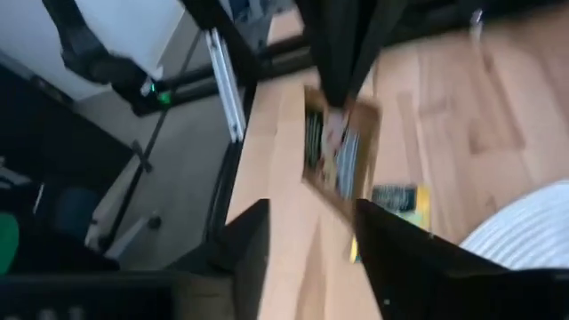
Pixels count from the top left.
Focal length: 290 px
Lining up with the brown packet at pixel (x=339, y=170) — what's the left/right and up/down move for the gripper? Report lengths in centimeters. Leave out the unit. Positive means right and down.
(1.2, -0.5)
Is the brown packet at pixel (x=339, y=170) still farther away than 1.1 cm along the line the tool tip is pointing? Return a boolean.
true
